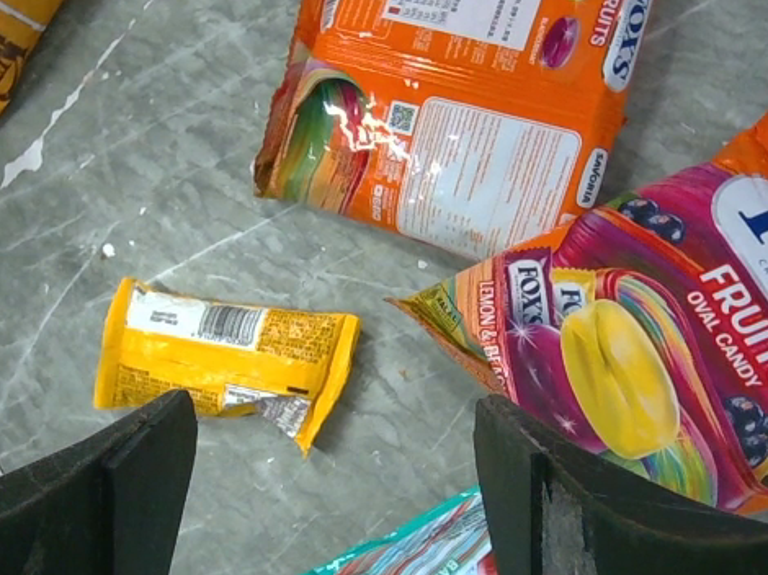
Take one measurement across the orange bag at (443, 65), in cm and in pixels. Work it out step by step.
Physical span ≈ 14.3 cm
Endpoints: (296, 26), (624, 115)
Span in pixels = √((624 - 296)² + (115 - 26)²) = 340 px
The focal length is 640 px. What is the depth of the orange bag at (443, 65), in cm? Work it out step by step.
Depth = focal length × physical span / span in pixels = 640 × 14.3 / 340 = 26.9 cm
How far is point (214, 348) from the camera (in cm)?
29.2
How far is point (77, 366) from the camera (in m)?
0.346
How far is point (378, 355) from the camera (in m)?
0.289
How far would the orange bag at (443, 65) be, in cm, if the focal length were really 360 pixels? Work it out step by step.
Depth = focal length × physical span / span in pixels = 360 × 14.3 / 340 = 15.1 cm
